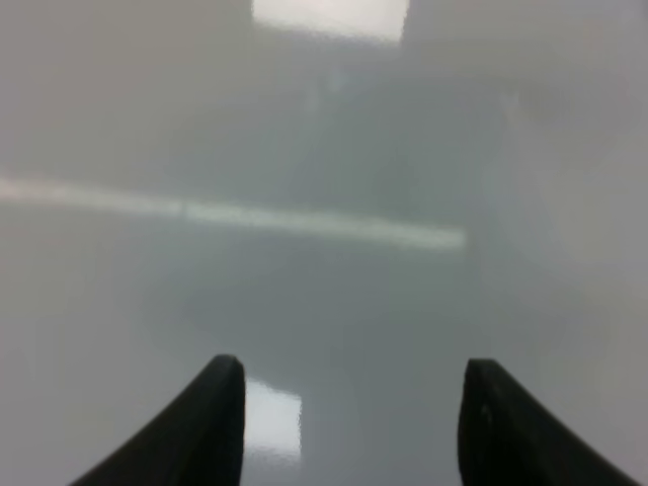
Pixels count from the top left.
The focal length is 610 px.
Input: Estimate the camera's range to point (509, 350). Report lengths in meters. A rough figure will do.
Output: About 0.26 meters
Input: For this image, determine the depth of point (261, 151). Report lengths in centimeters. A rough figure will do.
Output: About 26 centimeters
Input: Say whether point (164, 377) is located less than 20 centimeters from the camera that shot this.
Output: No
